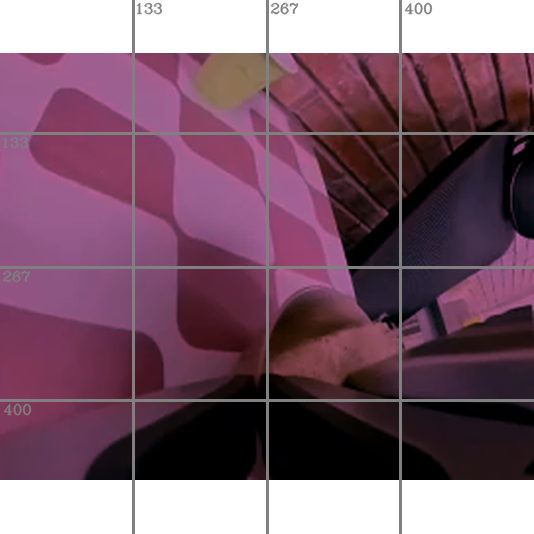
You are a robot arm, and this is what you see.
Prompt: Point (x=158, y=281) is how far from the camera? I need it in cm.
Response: ~14.9 centimeters

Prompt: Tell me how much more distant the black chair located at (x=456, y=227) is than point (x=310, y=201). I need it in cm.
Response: ~12.5 centimeters

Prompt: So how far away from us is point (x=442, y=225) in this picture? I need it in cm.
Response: ~44.4 centimeters

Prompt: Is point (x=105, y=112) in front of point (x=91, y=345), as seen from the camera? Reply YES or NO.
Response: NO

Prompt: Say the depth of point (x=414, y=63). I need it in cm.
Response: ~34.6 centimeters

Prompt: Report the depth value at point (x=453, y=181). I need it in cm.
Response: ~35.5 centimeters

